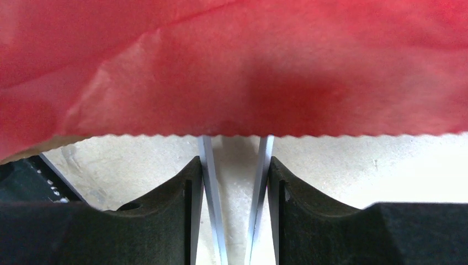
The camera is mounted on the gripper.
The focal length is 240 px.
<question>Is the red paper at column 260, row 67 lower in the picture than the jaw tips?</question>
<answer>No.</answer>
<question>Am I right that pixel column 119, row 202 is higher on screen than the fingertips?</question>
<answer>No.</answer>
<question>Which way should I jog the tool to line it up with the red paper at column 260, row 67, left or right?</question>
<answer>Right.</answer>
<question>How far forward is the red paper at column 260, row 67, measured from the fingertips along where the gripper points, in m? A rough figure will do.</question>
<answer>Approx. 0.05 m.</answer>
